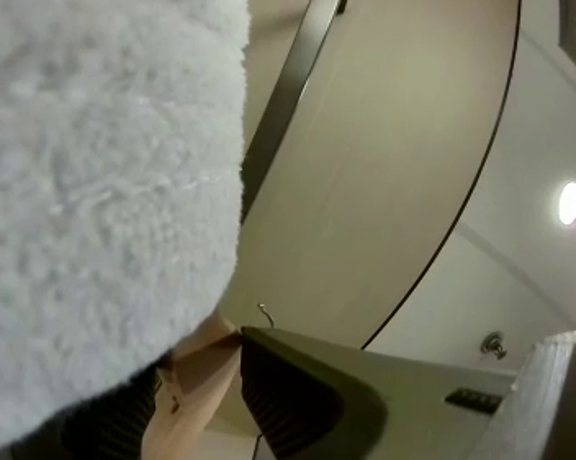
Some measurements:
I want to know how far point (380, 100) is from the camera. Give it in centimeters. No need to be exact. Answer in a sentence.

Point (380, 100) appears at a camera distance of 34 cm.

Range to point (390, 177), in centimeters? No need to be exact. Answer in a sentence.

Along the camera's viewing axis, point (390, 177) is 37 cm out.

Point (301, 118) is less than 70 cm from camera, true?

Yes

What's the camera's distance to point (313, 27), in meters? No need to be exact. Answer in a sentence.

Point (313, 27) has a depth from the camera of 0.14 m.

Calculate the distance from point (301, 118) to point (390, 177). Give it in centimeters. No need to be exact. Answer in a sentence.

Measured in 3D, the distance from point (301, 118) to point (390, 177) is 15 cm.

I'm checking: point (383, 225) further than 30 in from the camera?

No

